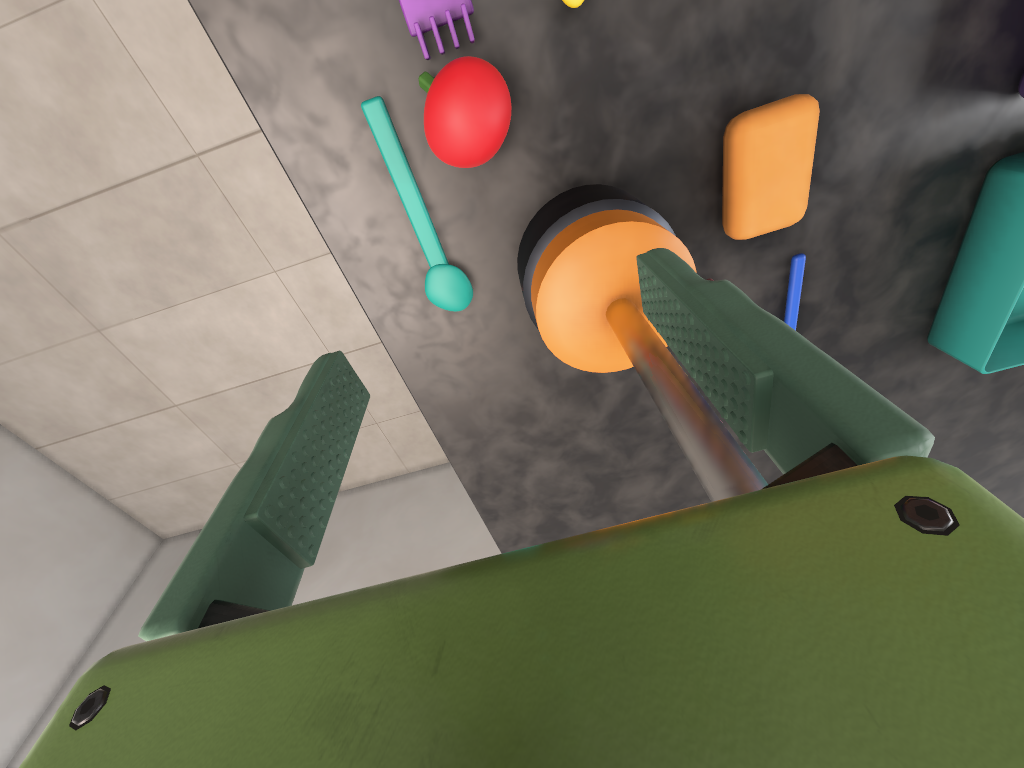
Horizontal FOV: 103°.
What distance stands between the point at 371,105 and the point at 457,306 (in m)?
0.151

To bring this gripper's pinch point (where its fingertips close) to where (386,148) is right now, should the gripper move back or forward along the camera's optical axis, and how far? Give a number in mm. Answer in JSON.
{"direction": "forward", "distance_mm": 143}

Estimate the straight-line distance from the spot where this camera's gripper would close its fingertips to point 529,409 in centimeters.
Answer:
30.3

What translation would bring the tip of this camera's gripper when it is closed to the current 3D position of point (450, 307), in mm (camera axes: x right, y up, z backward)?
(-46, 48, -211)

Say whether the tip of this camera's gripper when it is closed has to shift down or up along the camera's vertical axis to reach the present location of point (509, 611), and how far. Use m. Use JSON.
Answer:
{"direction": "down", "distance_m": 0.043}

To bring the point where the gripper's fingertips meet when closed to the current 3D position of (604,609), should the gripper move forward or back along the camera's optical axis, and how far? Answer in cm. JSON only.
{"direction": "back", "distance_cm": 10.4}

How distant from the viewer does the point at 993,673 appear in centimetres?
3.0

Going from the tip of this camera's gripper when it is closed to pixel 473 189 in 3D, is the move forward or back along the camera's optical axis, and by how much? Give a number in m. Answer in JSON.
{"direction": "forward", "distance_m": 0.168}

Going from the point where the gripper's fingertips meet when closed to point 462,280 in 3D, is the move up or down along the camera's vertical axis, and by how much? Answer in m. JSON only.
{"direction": "up", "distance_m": 0.068}

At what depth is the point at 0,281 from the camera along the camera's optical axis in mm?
1184

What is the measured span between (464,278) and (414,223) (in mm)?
57

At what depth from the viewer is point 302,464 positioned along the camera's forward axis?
10.7 centimetres

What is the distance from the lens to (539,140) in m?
0.297

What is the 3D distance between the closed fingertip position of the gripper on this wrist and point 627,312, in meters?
0.132

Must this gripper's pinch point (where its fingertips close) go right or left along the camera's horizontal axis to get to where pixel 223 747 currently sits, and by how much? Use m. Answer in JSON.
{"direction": "left", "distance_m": 0.022}

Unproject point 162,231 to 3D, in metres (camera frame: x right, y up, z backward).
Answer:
(-0.971, 0.424, -1.139)

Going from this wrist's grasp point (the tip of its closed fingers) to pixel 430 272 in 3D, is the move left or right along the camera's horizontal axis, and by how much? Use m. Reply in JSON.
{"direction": "left", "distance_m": 0.061}

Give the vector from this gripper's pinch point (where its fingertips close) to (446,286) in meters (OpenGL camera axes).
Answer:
(-0.048, 0.063, -0.199)

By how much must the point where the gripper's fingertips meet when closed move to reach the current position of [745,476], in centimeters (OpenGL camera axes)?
(8.9, -5.1, 0.1)
